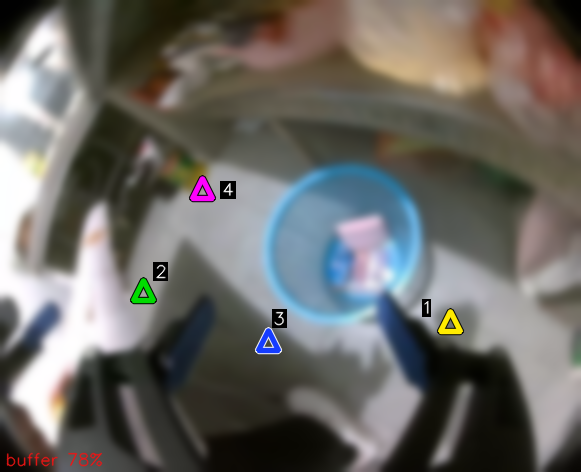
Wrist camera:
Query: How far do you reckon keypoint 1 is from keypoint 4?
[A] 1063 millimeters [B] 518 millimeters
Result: A
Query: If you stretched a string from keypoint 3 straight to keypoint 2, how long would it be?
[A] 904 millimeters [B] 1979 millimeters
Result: A
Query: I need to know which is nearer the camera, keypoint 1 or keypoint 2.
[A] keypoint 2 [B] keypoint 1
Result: B
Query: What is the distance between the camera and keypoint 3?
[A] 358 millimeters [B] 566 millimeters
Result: B
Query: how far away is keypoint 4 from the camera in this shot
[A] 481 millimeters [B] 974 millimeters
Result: B
